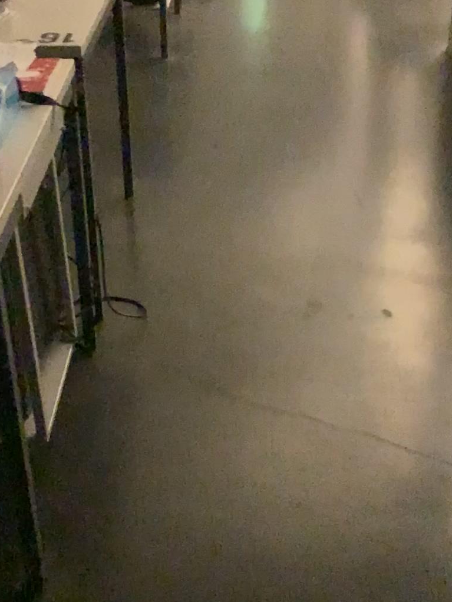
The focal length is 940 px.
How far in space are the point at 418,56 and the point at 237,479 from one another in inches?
114

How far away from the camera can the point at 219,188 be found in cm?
315

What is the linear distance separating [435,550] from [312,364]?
0.63 metres

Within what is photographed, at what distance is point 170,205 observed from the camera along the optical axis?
305 cm

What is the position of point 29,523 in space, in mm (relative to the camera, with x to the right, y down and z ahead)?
(-351, 398, 1686)

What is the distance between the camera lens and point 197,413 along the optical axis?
7.03 feet

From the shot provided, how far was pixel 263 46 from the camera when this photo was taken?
4377 mm

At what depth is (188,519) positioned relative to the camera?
186 cm

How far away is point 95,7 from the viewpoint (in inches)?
93.4

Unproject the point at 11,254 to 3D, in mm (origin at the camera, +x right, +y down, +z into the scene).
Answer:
(-362, -79, 1589)

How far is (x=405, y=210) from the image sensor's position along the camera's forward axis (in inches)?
118

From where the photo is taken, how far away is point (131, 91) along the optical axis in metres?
3.90

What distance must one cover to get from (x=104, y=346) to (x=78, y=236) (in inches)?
11.6

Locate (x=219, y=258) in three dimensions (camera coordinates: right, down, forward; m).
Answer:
(-0.02, -0.12, 2.76)

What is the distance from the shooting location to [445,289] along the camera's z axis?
260 cm
